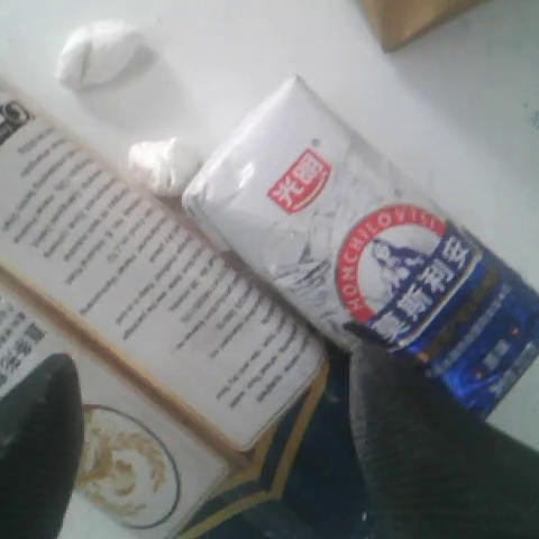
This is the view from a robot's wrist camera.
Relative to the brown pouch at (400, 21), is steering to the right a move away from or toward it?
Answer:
Toward
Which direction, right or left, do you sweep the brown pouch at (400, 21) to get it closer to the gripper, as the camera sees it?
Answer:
Left
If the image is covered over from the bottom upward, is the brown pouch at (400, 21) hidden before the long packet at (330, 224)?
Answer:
No
